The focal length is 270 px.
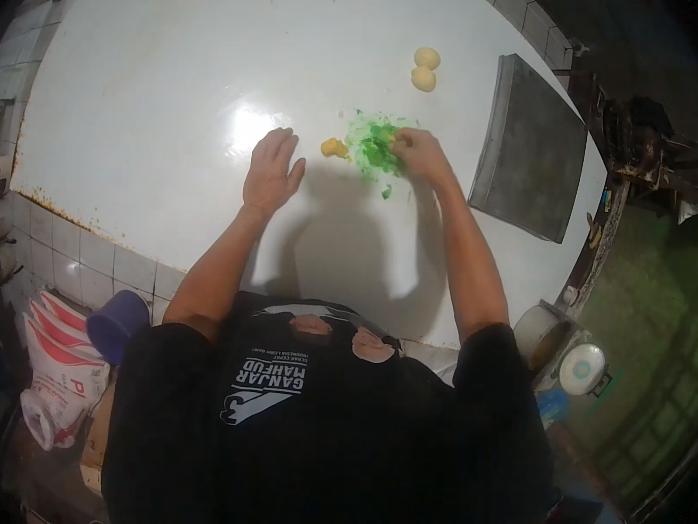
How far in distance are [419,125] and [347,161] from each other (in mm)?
181

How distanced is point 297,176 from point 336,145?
0.312 feet

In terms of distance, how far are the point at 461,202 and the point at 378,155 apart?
20.7cm

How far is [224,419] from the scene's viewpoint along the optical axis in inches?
6.37

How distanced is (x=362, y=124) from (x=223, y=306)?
1.372 ft

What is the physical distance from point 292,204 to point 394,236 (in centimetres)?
23.9

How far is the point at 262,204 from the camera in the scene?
45.2 cm

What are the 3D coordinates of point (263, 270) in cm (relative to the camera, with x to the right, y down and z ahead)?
(-18.3, 1.9, 55.3)

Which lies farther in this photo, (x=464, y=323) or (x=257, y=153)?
(x=257, y=153)

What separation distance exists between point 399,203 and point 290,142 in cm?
26.3

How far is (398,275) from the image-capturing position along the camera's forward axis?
64.7 cm

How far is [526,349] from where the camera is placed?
0.743m

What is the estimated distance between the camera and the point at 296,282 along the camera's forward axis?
592 millimetres

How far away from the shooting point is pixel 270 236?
527 mm

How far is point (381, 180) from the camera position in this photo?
1.777 ft

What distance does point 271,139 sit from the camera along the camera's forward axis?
16.84 inches

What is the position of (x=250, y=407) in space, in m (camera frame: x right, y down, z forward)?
(-0.078, 0.116, 0.180)

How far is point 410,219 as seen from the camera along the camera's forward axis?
591 millimetres

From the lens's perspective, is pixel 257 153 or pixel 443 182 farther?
pixel 257 153

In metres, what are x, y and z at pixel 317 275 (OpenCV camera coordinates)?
(-0.071, 0.030, 0.598)

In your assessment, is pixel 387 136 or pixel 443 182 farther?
pixel 387 136
